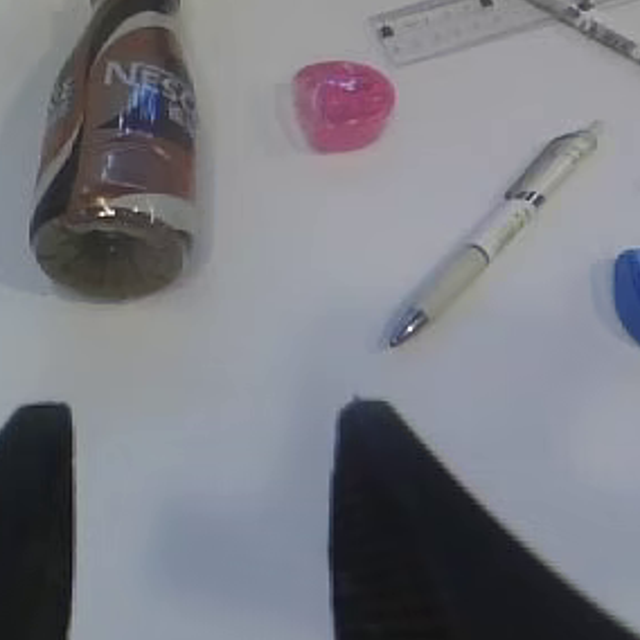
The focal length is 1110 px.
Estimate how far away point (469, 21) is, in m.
0.51
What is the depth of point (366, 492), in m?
0.10
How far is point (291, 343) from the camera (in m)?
0.41
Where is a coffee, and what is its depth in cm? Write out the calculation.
Pixel: (118, 125)
Edges: (48, 112), (197, 137)
Size in the image = sqrt((197 - 48)**2 + (137 - 112)**2) = 151 px
True size ~ 5.6 cm
Depth = focal length * true size / size in the image = 1110 * 5.6 / 151 = 41.2 cm
